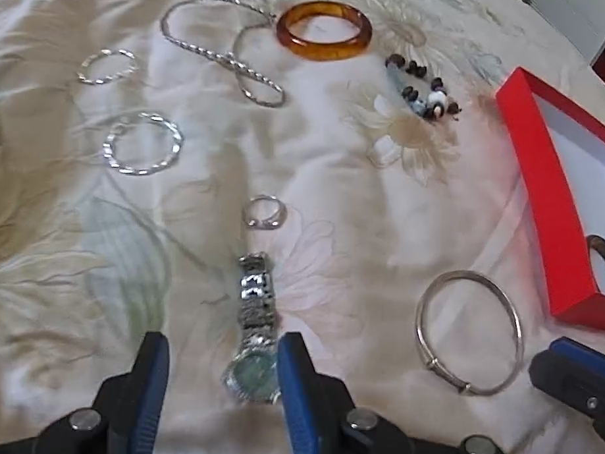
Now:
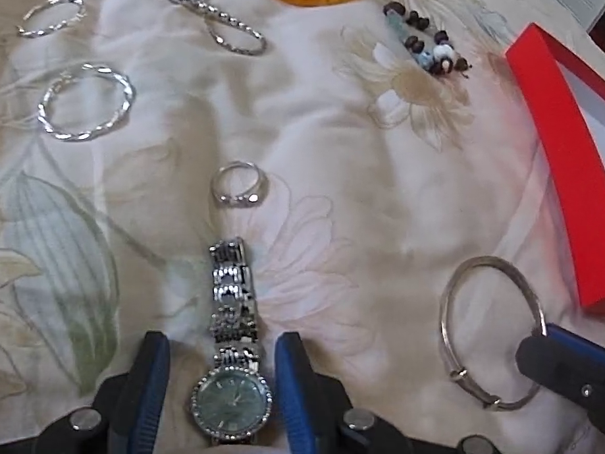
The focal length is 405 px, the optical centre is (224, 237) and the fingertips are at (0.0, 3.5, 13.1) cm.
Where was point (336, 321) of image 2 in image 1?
[334, 311]
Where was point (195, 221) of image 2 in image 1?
[230, 239]
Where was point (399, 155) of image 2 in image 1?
[391, 189]
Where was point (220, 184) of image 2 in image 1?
[249, 211]
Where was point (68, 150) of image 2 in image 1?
[131, 181]
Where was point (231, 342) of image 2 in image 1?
[256, 328]
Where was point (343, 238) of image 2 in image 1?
[341, 252]
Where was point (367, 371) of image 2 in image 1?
[358, 351]
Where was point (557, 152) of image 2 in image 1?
[535, 183]
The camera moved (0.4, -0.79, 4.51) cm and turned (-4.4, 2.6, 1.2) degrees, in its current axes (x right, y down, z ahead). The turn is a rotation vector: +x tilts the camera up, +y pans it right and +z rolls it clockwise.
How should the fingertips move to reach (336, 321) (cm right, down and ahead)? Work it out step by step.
Match in image 1: (334, 311)
Lens distortion: small
Without the rotation = (334, 311) rotated by (4.4, -2.6, -1.2) degrees = (315, 277)
Parallax in y = 277 - 321 = -44 px
Pixels from centre = 277 - 237 = 40 px
Depth = (focal length · move down - pixels from centre · move ahead) / parallax = (405 · (-0.79) - 40 · 4.51) / (-44) = (-319.95 - 180.4) / (-44) = -500.35 / (-44) = 11.4 cm
Right of the camera ≈ 3.3 cm
Down from the camera ≈ 2.5 cm
Offset = (right, down, depth) - fingertips = (3.3, 2.5, 11.4) - (0.0, 3.5, 13.1) = (3.3, -1.0, -1.7) cm
Is that point where the fingertips would close? maybe
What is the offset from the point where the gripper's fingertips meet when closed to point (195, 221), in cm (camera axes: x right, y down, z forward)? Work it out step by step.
Match in image 1: (230, 239)
Lens distortion: small
Without the rotation = (230, 239) rotated by (4.4, -2.6, -1.2) degrees = (211, 208)
Parallax in x = 211 - 195 = 16 px
Pixels from centre = 211 - 224 = -13 px
Depth = (focal length · move right - pixels from centre · move ahead) / parallax = (405 · 0.4 - (-13) · 4.51) / 16 = (162 - (-58.63)) / 16 = 220.63 / 16 = 13.8 cm
Right of the camera = (x - centre x) · depth / focal length = (195 - 224) · 13.8 / 405 = -1.0 cm
Down from the camera = (y - centre y) · depth / focal length = (221 - 237) · 13.8 / 405 = -0.5 cm
Offset = (right, down, depth) - fingertips = (-1.0, -0.5, 13.8) - (0.0, 3.5, 13.1) = (-1.0, -4.0, 0.7) cm
Is that point where the fingertips would close? no
